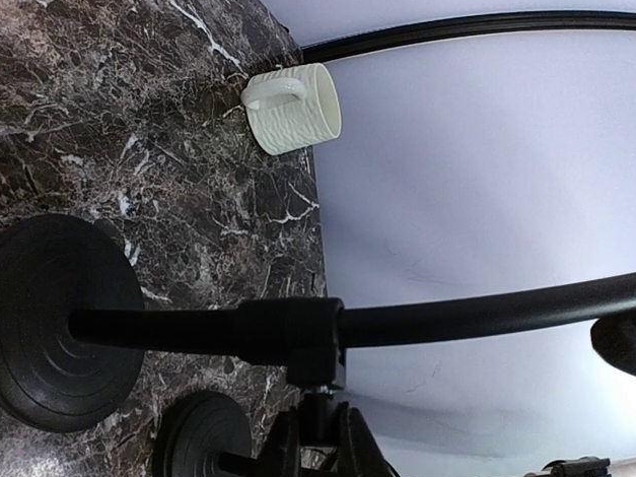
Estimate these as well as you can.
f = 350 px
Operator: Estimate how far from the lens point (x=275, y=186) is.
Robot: 42.3 cm
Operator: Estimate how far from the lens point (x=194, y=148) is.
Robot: 27.7 cm
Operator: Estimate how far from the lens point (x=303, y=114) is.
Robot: 34.8 cm
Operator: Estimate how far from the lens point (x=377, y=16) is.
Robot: 53.2 cm
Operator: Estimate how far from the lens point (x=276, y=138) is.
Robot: 37.3 cm
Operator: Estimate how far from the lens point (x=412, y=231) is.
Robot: 59.5 cm
